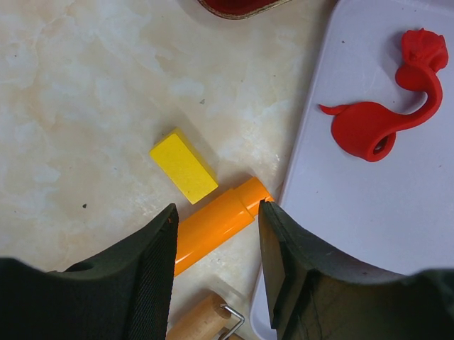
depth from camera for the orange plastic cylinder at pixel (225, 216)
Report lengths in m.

0.226

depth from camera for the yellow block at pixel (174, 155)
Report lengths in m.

0.215

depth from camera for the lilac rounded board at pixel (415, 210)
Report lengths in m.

0.262

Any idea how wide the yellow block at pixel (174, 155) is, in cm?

2.7

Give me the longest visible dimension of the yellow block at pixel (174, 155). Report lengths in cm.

5.1

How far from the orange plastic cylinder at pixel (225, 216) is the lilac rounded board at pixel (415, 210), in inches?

6.6

